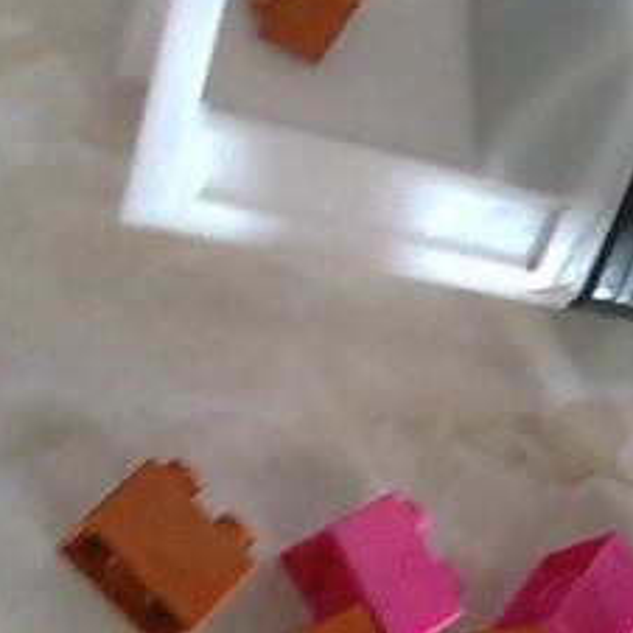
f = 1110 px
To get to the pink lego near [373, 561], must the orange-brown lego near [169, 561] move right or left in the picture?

right

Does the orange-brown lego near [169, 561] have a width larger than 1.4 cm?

yep

